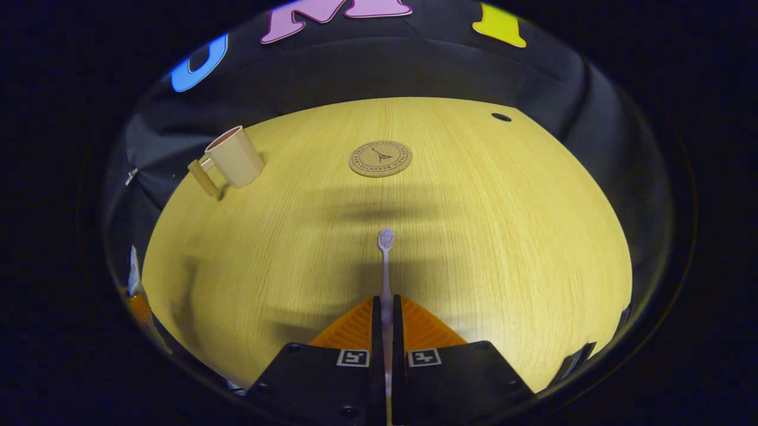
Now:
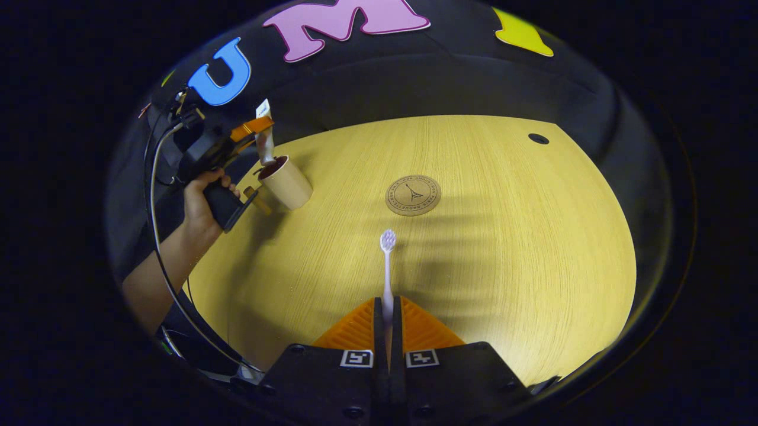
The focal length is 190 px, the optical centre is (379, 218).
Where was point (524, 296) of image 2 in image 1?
[529, 252]
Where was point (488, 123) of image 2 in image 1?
[451, 104]
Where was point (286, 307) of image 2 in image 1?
[236, 301]
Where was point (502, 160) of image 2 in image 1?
[470, 131]
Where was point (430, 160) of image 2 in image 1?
[395, 130]
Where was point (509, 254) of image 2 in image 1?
[500, 210]
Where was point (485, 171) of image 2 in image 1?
[454, 139]
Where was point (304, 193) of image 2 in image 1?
[255, 168]
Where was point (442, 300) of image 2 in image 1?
[439, 267]
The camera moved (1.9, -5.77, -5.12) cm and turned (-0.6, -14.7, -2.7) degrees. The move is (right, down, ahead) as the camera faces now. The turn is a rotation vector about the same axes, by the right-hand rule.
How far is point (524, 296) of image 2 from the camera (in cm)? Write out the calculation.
Match in image 1: (529, 252)
Lens distortion: too large to triangulate
Depth by eye ≈ 16.2 cm
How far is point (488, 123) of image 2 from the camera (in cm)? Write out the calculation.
Match in image 1: (451, 104)
Lens distortion: too large to triangulate
Depth by eye ≈ 39.1 cm
